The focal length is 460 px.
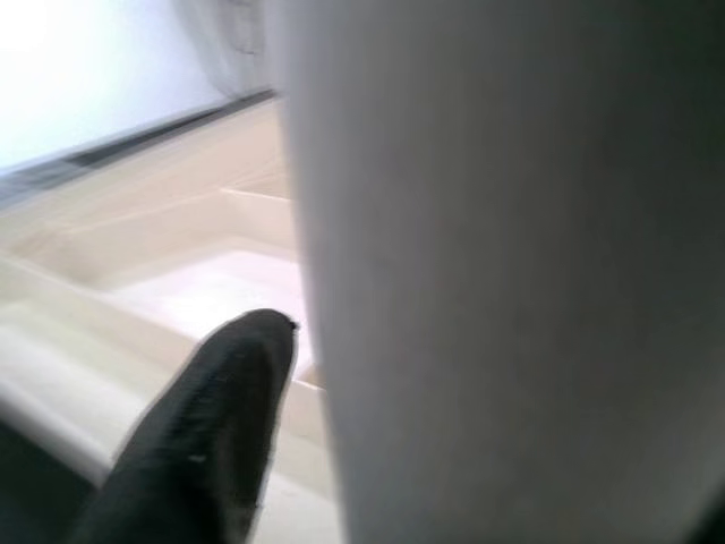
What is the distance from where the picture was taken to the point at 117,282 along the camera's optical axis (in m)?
0.278

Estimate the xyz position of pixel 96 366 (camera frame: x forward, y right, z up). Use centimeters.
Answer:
(19.9, -11.6, -4.3)

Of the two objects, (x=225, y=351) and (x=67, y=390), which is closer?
(x=225, y=351)

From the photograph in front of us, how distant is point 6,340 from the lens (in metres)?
0.214

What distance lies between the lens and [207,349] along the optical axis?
0.082 metres

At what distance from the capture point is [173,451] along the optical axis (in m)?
0.062

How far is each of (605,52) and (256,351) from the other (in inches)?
3.14

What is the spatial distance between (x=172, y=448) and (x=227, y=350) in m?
0.018

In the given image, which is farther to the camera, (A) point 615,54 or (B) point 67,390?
(B) point 67,390

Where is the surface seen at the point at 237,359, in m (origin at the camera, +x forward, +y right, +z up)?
(0.072, -0.020, -0.015)

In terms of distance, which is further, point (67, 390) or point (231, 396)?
point (67, 390)

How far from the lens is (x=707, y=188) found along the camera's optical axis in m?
0.106

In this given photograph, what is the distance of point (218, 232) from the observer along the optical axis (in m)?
0.323

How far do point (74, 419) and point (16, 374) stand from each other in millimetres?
44

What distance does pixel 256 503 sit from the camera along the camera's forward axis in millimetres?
81

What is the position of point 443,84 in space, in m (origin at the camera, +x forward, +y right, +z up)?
(0.084, 0.015, 0.034)

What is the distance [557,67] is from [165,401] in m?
0.085

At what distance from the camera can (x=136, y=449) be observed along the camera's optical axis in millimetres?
64

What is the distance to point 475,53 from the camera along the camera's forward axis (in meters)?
0.076

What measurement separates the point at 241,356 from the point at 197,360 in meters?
0.012
